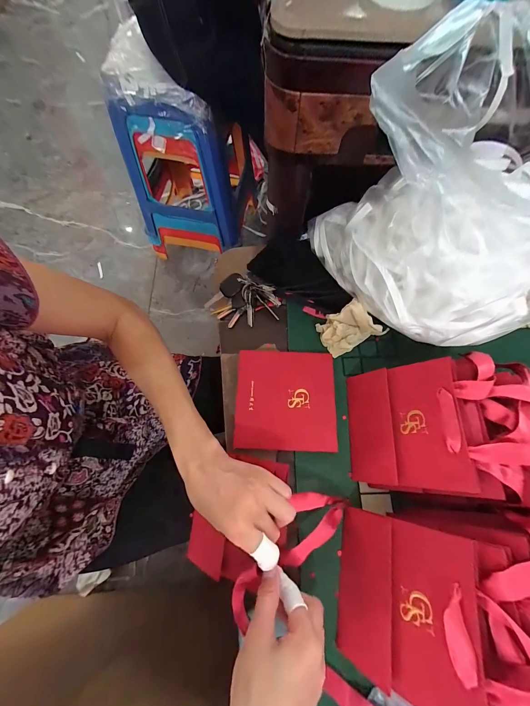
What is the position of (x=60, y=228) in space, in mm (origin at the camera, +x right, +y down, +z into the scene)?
(-876, -534, 1166)

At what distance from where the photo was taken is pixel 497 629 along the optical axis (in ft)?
0.73

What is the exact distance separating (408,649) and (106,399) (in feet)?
1.57

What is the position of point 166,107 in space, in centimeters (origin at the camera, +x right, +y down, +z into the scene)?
(-22.4, -55.6, 61.8)

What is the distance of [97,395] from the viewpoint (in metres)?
0.43

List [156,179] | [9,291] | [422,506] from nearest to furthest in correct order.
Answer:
[9,291], [422,506], [156,179]

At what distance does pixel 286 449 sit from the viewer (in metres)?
0.37

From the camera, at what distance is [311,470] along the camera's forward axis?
0.37m

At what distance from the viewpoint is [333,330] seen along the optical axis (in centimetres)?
40.9

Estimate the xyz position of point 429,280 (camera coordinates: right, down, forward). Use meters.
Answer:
(0.178, -0.078, 0.296)

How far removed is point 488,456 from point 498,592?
10.9cm

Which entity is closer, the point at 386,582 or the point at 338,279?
the point at 386,582

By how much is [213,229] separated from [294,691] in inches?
38.51

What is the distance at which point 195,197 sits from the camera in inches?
45.24

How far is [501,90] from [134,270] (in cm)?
109.4

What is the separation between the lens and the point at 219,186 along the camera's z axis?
2.828ft

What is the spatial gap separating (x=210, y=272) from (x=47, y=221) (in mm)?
765

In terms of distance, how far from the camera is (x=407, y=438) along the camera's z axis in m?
0.32

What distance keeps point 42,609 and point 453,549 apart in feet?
2.96

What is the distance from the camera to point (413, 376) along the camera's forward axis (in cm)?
33.3

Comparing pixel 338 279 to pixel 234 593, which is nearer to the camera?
pixel 234 593

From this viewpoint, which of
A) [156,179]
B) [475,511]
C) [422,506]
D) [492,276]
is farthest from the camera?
[156,179]
